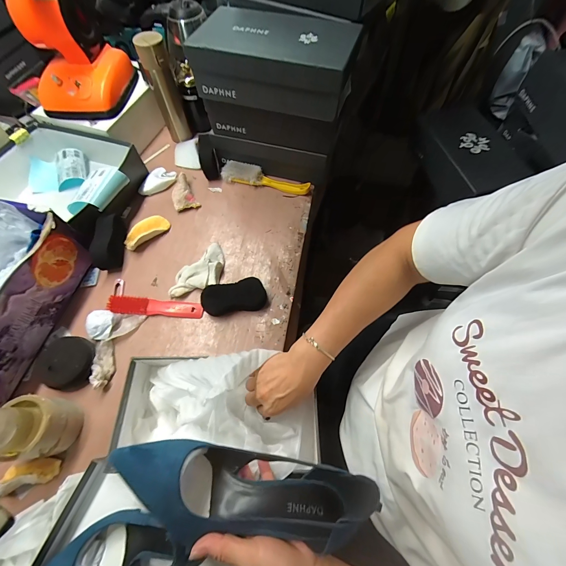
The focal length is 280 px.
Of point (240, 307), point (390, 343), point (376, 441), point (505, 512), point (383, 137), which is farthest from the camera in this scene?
point (383, 137)

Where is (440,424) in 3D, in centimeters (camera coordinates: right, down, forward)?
(14.4, 12.9, 25.5)

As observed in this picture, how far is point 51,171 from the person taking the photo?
73.6cm

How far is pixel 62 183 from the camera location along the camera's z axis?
70.2 centimetres

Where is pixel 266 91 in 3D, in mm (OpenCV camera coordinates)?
(-31, -362, 525)

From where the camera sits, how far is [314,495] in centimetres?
30.8

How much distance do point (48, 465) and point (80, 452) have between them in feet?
0.137

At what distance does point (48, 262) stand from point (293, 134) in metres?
0.543

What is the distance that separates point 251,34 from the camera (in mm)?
512

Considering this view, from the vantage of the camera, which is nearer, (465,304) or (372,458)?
(465,304)

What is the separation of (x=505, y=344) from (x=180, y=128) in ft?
2.819

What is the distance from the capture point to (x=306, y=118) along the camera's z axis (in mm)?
546

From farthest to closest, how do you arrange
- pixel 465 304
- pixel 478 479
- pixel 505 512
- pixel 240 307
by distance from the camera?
pixel 240 307
pixel 465 304
pixel 478 479
pixel 505 512

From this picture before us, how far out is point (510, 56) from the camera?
0.743m

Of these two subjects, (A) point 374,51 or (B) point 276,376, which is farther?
(A) point 374,51

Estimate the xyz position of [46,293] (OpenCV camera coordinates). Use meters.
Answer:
(-0.444, 0.020, 0.522)

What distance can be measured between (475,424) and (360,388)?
20.1 cm

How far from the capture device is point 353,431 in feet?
1.380

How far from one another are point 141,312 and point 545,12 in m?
1.152

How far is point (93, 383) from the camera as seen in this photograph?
491mm

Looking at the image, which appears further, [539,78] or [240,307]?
[539,78]

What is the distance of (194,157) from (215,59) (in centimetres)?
26.9

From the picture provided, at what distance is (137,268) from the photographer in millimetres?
619
